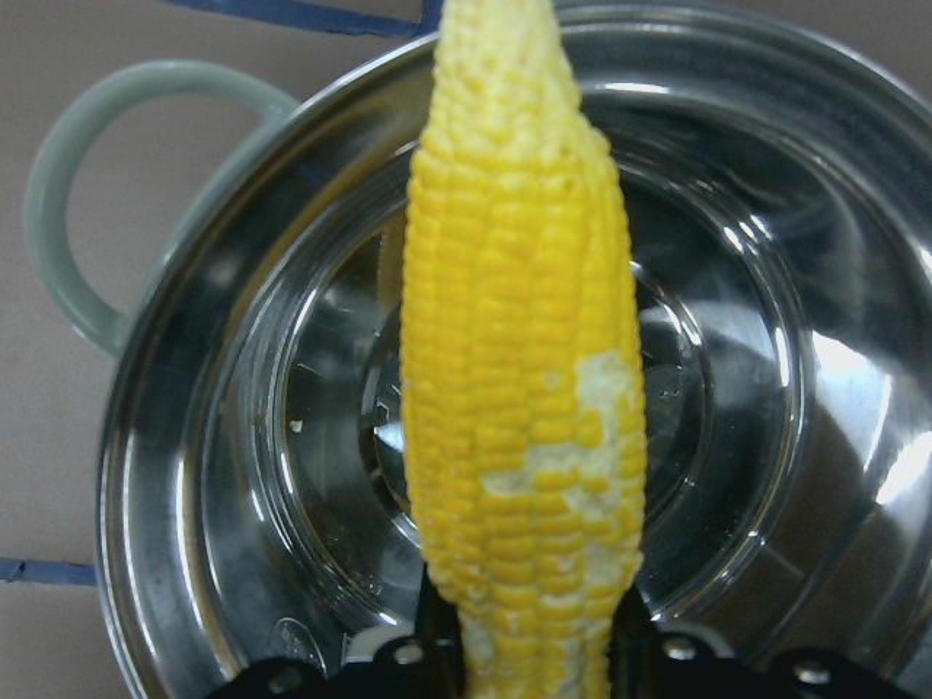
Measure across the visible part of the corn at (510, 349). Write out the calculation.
Real size ~ 4.1 cm
Edge pixels: (401, 349), (638, 349)
Size in pixels = 638 - 401 = 237 px
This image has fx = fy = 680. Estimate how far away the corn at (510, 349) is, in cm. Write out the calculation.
Distance from the camera = focal length * real size / size in pixels = 680 * 4.1 / 237 = 11.8 cm
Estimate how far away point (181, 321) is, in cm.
14.7
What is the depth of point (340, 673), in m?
0.11
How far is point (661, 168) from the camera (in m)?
0.21
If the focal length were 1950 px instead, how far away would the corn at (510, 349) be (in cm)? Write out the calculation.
Distance from the camera = focal length * real size / size in pixels = 1950 * 4.1 / 237 = 33.7 cm
